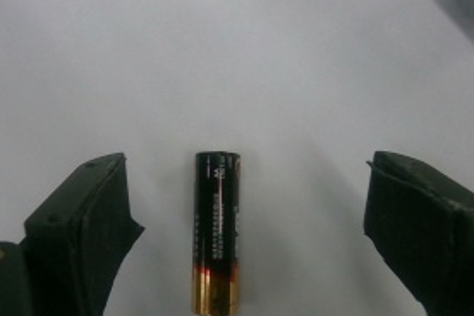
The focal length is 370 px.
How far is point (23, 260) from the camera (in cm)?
6.7
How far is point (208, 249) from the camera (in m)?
0.11
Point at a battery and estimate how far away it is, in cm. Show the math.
Position in the image: (215, 275)
Edge pixels: (195, 234), (238, 234)
Size in pixels = 238 - 195 = 43 px
True size ~ 1.3 cm
Distance from the camera = focal length * true size / size in pixels = 370 * 1.3 / 43 = 11.2 cm
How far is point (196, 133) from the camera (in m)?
0.12
